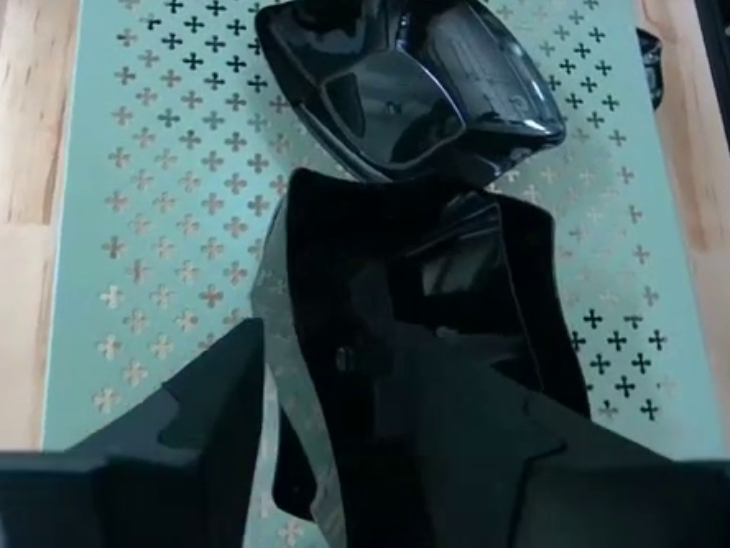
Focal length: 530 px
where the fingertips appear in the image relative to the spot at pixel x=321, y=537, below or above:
above
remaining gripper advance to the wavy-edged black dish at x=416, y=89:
98 mm
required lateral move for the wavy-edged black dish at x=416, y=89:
right
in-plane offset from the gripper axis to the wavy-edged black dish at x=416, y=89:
33 mm to the right, then 47 mm up
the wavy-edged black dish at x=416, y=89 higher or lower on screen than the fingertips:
higher
